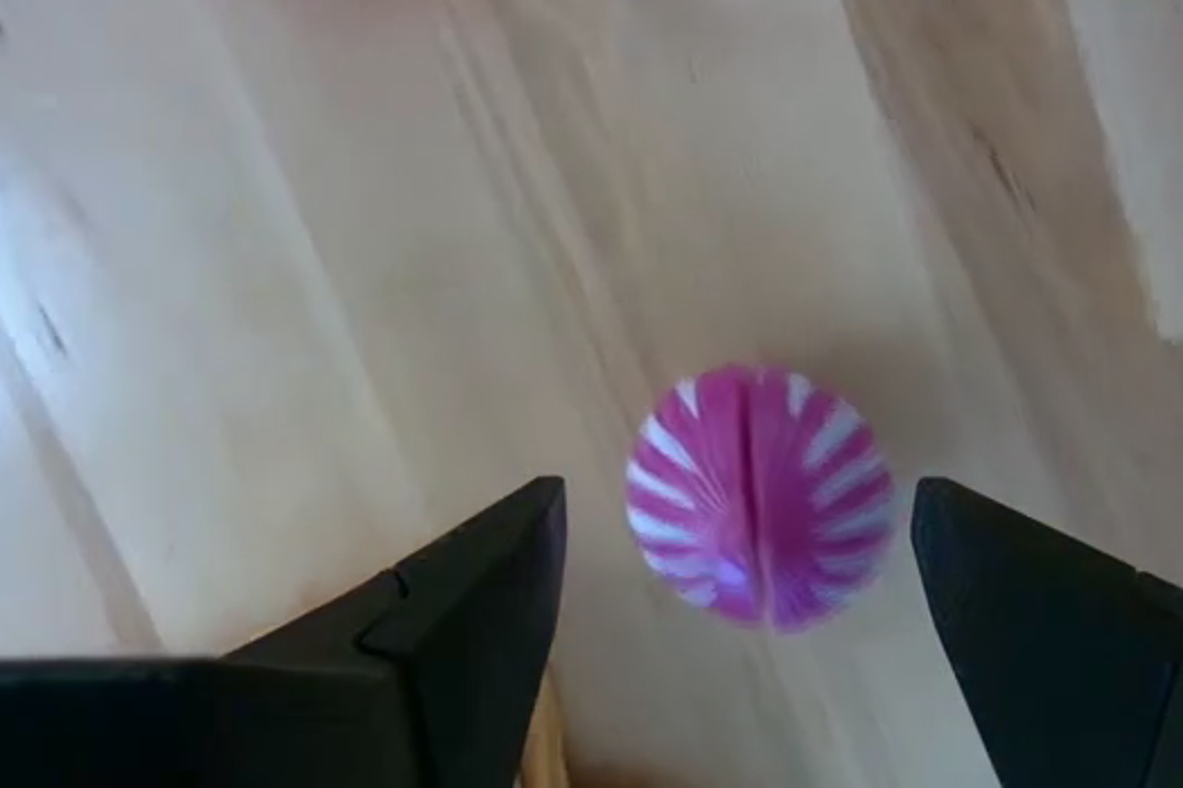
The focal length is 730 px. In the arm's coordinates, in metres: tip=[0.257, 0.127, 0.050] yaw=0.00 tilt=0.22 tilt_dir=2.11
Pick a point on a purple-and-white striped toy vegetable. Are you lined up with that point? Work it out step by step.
Purple-and-white striped toy vegetable: at (757, 495)
Going straight down, the gripper lands at: (760, 488)
Error right in the image ≈ 0.000 m
Error up in the image ≈ -0.002 m
Image right, in the arm's axes = (cos(yaw), sin(yaw)) = (cos(0.00), sin(0.00)) = (1.000, 0.000)
Image up, in the arm's axes = (-sin(yaw), cos(yaw)) = (0.000, 1.000)
Move = error right × image right + error up × image up = 0.000 × (1.000, 0.000) + (-0.002) × (0.000, 1.000) = (0.000, -0.002) m
Target = tip + move = (0.257, 0.127) + (0.000, -0.002) = (0.257, 0.125) m
Length of the move = √(0.000² + (-0.002)²) = 0.002 m
Lined up (within 0.02 m)? 0.002 < 0.02, so yes
